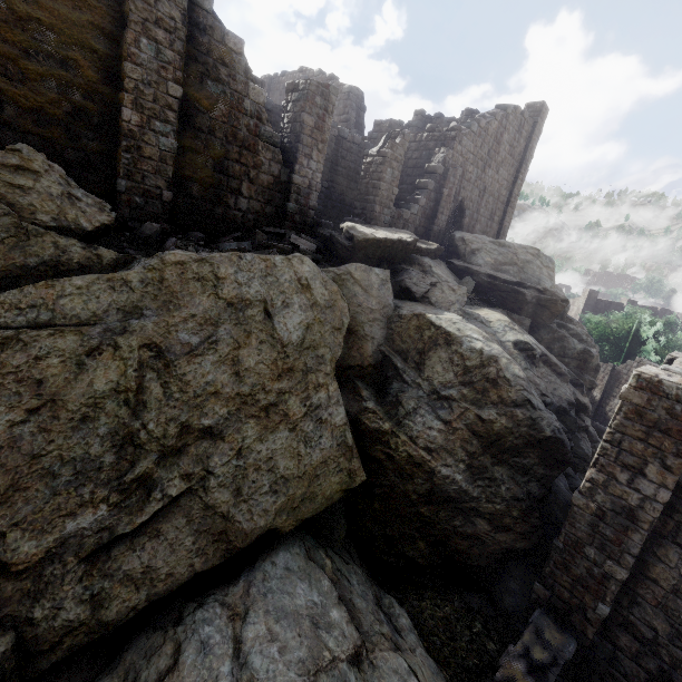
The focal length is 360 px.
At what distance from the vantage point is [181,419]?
6.72 m

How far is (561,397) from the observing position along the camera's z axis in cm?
1267

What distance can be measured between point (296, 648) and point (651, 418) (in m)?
7.78

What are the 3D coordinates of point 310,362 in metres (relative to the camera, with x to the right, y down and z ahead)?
(-0.71, 0.50, 8.45)

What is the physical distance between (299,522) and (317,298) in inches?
201

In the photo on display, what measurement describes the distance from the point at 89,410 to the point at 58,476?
1.06 meters

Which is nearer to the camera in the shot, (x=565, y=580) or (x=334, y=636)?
(x=334, y=636)

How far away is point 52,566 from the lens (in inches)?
218

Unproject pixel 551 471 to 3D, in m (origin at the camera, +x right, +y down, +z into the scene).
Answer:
(5.62, 3.48, 9.49)

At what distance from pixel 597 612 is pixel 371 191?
15708mm

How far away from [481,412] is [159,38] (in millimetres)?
12305

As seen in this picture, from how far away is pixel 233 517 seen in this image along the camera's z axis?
7035mm

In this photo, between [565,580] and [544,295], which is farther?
[544,295]

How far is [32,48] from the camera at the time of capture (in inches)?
298

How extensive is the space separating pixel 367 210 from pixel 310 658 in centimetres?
1531

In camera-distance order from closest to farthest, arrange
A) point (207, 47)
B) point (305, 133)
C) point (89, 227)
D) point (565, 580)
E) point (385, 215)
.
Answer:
point (89, 227), point (565, 580), point (207, 47), point (305, 133), point (385, 215)

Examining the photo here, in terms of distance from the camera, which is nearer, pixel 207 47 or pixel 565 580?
pixel 565 580

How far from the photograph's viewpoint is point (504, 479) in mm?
9363

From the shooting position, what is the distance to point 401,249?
1353 cm

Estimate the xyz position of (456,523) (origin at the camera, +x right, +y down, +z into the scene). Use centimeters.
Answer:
(309, 484, 955)

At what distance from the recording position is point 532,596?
8.86m

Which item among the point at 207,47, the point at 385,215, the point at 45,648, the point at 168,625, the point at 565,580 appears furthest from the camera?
the point at 385,215

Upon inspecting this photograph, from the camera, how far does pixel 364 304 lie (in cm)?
1042
